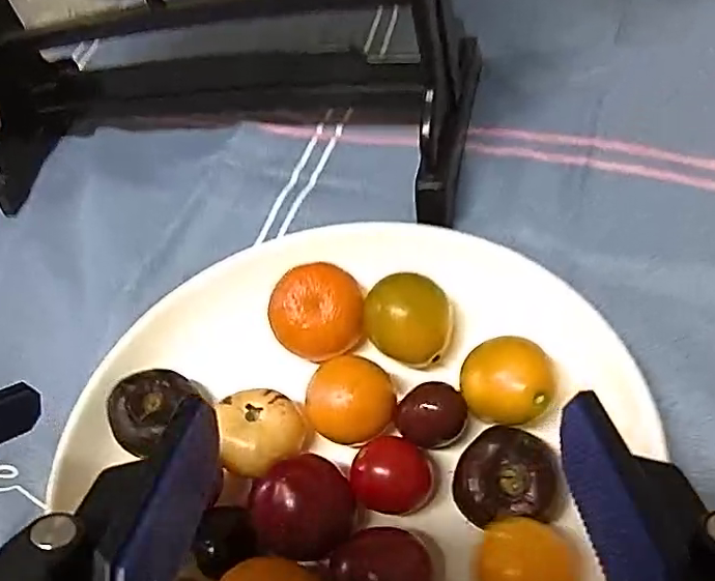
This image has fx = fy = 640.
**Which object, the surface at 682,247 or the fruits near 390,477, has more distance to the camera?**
the surface at 682,247

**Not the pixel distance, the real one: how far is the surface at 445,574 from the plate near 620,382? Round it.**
10 cm

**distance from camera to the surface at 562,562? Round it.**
20 cm

